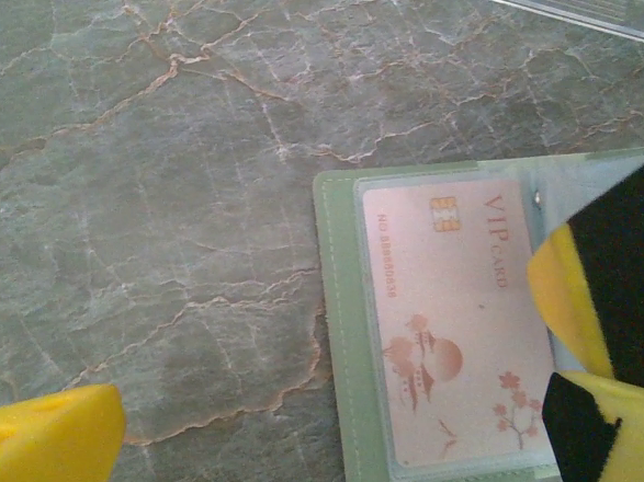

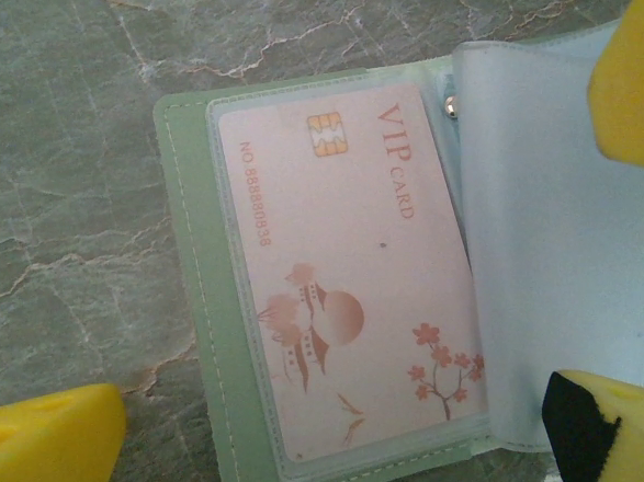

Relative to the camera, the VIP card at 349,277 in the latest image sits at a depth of 0.106 m.
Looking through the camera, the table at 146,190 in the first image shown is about 0.150 m away.
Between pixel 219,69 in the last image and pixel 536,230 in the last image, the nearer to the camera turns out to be pixel 536,230 in the last image.
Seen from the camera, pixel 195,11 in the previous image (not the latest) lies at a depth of 0.163 m.
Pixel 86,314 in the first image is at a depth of 0.142 m.
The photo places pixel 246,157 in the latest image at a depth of 0.110 m.
